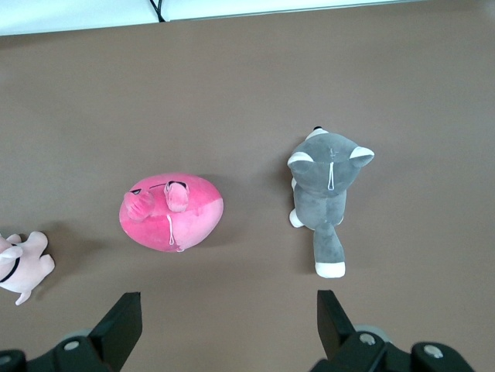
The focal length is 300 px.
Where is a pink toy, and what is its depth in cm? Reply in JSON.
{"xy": [171, 211], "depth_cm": 48.7}
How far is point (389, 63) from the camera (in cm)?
63.5
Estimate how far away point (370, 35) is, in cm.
63.6
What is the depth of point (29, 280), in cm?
59.7
